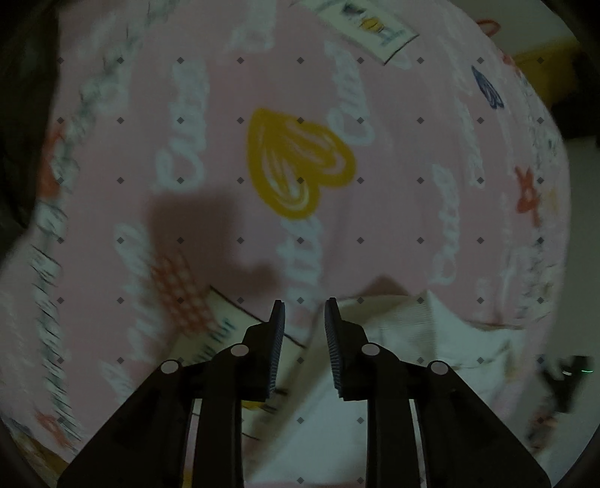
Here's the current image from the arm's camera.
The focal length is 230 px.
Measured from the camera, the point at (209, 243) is 212 millimeters away.
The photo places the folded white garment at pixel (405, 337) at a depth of 215 millimeters.
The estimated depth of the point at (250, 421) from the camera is 236 millimeters.
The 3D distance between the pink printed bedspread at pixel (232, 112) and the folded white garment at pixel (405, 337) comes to 299 millimeters.
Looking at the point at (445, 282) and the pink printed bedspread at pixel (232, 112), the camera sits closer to the pink printed bedspread at pixel (232, 112).
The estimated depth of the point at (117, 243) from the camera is 187 millimeters.
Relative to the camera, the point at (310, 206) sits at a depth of 231 millimeters.
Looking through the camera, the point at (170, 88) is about 182 millimeters away.
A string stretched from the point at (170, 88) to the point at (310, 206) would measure 215 millimeters.
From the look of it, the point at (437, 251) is 271 millimeters from the camera.
